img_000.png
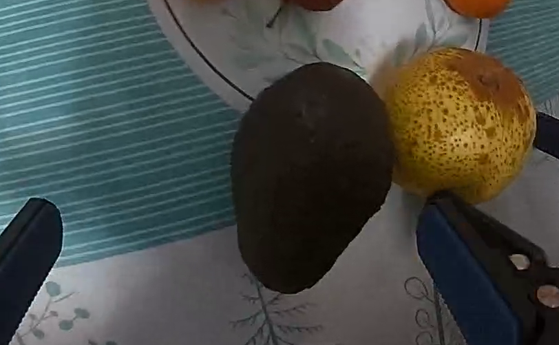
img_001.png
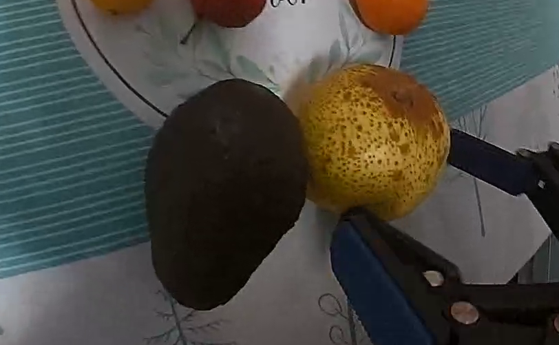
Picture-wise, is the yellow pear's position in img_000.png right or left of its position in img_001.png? right
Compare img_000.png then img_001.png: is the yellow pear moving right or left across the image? left
